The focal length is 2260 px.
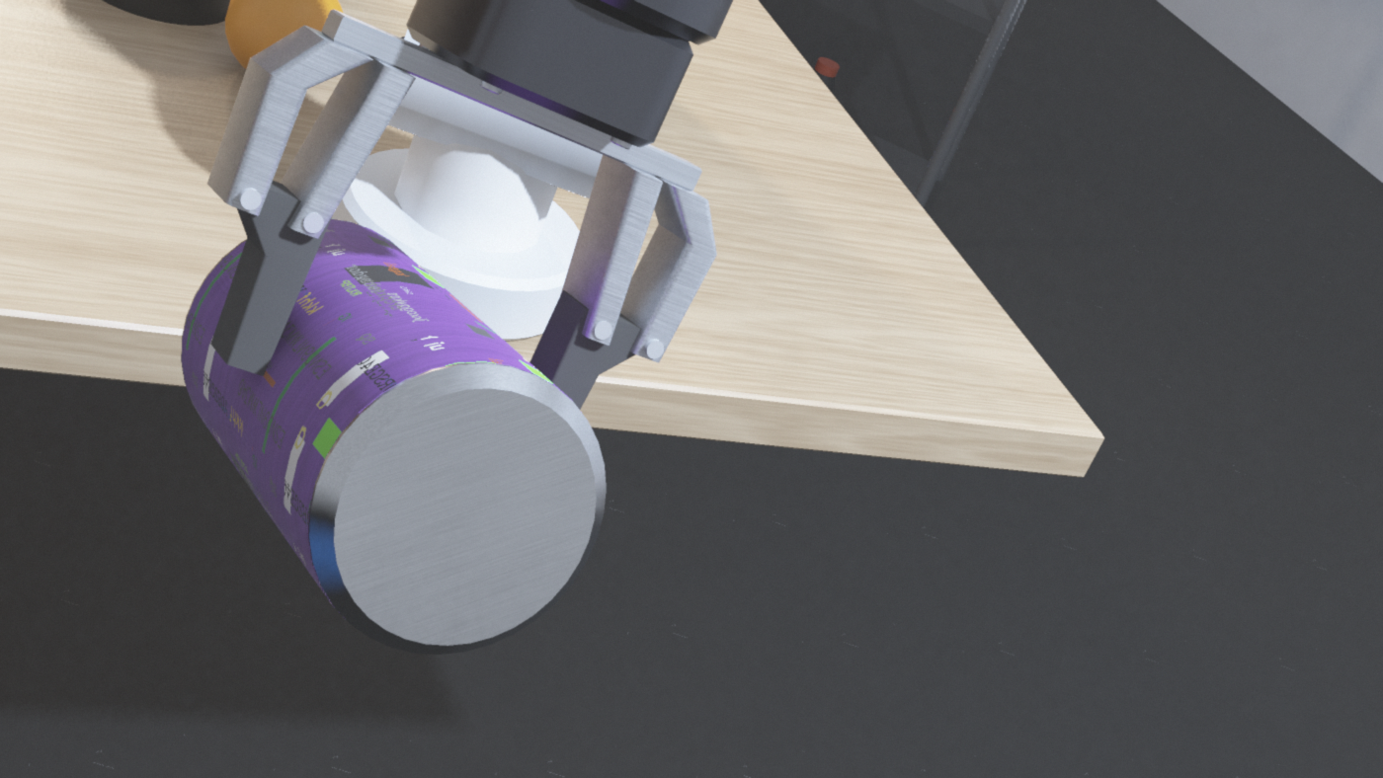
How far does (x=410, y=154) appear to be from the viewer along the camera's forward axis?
1059 millimetres

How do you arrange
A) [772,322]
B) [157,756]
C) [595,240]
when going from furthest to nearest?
[157,756]
[772,322]
[595,240]

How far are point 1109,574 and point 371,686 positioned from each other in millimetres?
904

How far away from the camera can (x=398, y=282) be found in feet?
1.69

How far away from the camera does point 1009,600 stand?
2.25 m

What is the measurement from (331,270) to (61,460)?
4.730ft

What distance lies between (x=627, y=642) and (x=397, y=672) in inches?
9.18

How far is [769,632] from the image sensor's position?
205.3 cm

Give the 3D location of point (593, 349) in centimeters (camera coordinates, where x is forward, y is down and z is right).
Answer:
(53.3, -0.9, -2.3)

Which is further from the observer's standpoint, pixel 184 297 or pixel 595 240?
pixel 184 297

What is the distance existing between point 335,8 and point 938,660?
1113mm

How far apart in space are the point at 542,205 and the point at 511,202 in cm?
2.2

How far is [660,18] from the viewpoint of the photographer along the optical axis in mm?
484

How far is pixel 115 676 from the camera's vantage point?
169.4 cm

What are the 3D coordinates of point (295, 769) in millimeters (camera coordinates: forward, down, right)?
(1680, 284, -295)

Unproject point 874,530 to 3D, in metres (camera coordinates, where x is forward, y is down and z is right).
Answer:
(2.271, 0.143, 0.185)

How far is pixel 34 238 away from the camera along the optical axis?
3.256ft

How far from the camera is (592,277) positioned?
53.0cm

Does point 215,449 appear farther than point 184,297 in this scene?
Yes

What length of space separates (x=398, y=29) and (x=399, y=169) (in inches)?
10.06

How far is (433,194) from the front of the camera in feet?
3.43

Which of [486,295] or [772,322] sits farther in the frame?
[772,322]

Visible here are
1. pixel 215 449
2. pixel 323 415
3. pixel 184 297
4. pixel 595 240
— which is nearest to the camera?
pixel 323 415
